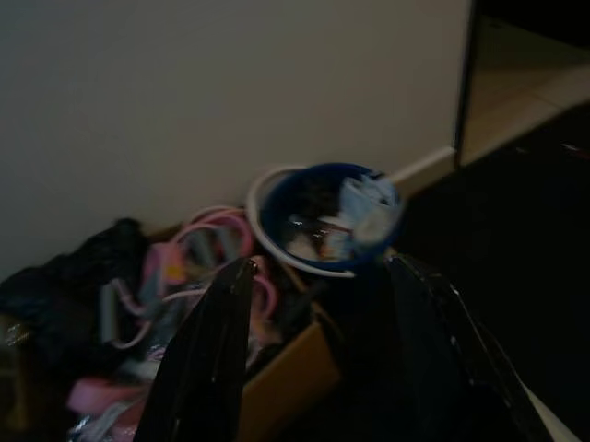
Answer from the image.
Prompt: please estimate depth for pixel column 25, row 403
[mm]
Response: Its depth is about 628 millimeters.

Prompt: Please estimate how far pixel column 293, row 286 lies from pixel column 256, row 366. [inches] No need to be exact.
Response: They're about 6 inches apart.

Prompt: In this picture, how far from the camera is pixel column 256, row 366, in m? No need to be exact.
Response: I'd say 0.62 meters.

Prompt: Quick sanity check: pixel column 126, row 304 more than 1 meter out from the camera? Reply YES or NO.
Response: NO

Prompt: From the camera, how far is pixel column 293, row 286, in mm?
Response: Estimated at 700 millimeters.

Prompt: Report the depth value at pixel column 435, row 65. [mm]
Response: I'd say 900 millimeters.

